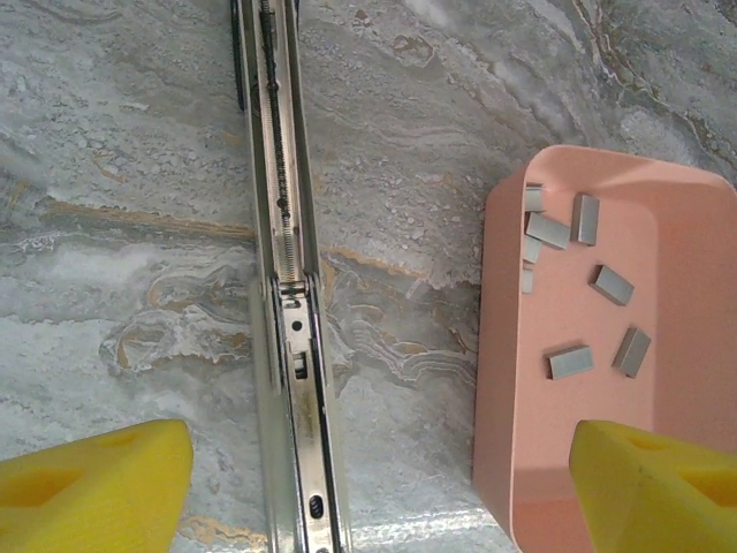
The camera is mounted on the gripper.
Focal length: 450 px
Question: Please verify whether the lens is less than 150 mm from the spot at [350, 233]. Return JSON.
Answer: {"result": false}

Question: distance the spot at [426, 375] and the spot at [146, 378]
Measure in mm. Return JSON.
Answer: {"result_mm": 125}

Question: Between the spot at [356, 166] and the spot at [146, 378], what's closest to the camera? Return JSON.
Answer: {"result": "spot at [146, 378]"}

